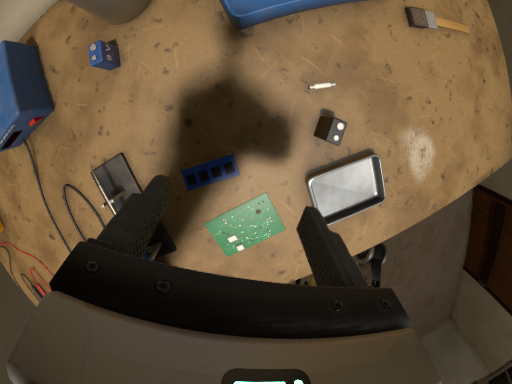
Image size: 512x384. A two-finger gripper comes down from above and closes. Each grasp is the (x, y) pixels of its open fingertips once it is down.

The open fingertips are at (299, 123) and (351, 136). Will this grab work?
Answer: Yes

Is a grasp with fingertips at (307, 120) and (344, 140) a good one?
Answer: Yes

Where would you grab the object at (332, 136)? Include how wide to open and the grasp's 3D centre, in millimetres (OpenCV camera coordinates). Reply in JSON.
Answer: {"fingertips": [[304, 119], [348, 139]], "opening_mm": 58, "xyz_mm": [79, -69, 247]}

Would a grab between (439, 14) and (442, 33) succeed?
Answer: Yes

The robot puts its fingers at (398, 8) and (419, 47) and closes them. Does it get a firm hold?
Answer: No

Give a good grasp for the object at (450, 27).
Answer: [[437, 12], [443, 34]]

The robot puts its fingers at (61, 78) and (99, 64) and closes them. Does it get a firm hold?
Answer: No

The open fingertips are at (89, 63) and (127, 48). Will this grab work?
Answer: Yes

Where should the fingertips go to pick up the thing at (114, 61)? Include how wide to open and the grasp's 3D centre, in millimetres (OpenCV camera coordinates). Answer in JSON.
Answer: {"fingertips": [[88, 62], [128, 49]], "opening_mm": 57, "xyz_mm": [-170, -155, 199]}

